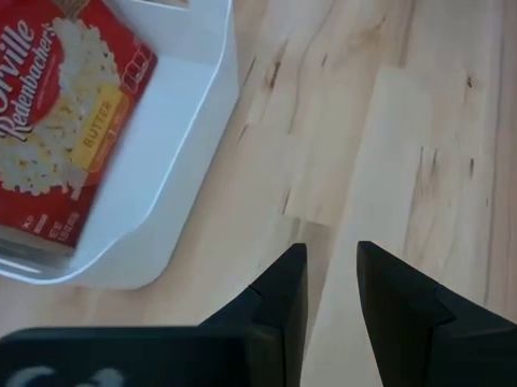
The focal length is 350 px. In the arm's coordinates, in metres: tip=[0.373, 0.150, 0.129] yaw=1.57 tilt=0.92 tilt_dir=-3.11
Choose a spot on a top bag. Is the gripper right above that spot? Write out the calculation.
Top bag: pixel (43, 119)
Going straight down, the gripper lands at: (324, 334)
Offset right in the image ≈ -0.161 m
Offset up in the image ≈ 0.103 m
Image right, in the arm's axes = (cos(yaw), sin(yaw)) = (cos(1.57), sin(1.57)) = (0.001, 1.000)
Image up, in the arm's axes = (-sin(yaw), cos(yaw)) = (-1.000, 0.001)
Move = offset right × image right + offset up × image up = -0.161 × (0.001, 1.000) + 0.103 × (-1.000, 0.001) = (-0.103, -0.161) m
Goal = tip + move = (0.373, 0.150) + (-0.103, -0.161) = (0.270, -0.011) m
Length of the move = √((-0.103)² + (-0.161)²) = 0.191 m
Lined up (within 0.02 m)? 0.191 ≥ 0.02, so no
